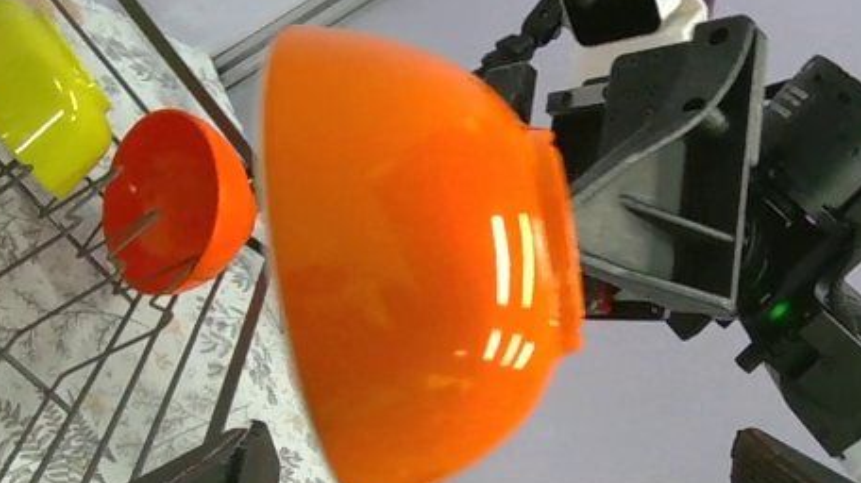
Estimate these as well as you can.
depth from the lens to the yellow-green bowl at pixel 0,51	0.388 meters
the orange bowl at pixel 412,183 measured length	0.093 meters
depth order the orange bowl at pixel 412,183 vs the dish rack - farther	the dish rack
